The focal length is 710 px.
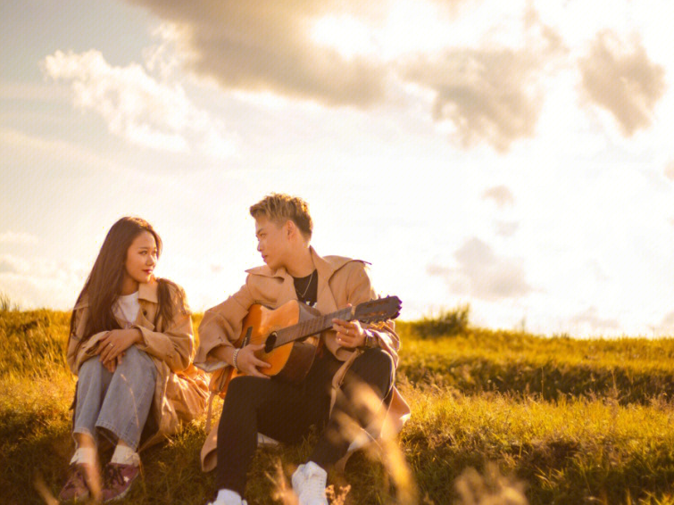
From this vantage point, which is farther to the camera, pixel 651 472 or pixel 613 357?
pixel 613 357

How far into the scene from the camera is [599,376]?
9.90 m

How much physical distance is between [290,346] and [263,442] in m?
0.97

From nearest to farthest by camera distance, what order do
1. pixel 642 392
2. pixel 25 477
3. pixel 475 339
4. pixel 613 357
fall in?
pixel 25 477 < pixel 642 392 < pixel 613 357 < pixel 475 339

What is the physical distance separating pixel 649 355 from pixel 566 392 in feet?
8.35

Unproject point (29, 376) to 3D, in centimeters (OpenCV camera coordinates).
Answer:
(-404, 163, 969)

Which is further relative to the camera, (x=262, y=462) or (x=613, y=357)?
(x=613, y=357)

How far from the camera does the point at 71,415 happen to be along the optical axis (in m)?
6.79

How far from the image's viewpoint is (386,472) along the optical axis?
4865 mm

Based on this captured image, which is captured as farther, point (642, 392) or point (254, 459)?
point (642, 392)

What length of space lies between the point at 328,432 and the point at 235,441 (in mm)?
568

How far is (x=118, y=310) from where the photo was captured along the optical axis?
5.65 metres

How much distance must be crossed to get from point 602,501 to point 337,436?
66.4 inches

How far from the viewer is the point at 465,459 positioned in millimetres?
4964

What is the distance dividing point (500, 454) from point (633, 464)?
90 centimetres

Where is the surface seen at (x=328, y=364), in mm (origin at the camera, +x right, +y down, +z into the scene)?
(-54, 776, 4937)

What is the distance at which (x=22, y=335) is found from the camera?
1147 cm

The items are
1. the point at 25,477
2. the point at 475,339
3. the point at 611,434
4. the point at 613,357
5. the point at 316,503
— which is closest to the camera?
the point at 316,503

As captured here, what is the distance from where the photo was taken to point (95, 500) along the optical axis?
16.2 ft

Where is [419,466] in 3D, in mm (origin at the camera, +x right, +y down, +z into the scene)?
(586, 1529, 5030)

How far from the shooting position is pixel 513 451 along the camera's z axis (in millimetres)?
5035

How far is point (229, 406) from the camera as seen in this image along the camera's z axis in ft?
14.8

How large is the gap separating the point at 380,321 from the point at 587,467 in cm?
175
